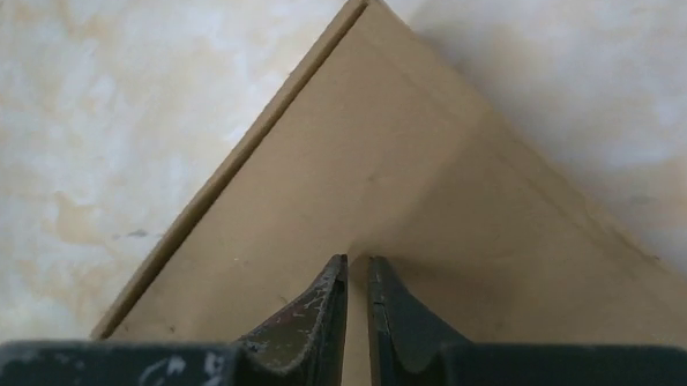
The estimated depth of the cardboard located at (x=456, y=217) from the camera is 146 mm.
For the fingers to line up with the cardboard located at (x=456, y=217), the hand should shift 34 mm to the right.
